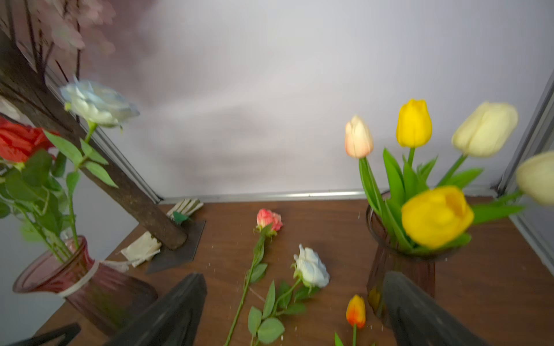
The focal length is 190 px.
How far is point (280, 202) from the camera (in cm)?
65.1
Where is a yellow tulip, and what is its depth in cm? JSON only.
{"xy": [437, 214], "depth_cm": 12.4}
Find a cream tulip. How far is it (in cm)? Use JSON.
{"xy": [358, 139], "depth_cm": 22.9}
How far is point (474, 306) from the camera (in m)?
0.32
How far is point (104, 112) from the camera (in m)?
0.28
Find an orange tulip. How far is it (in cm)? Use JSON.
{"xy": [356, 305], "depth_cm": 34.4}
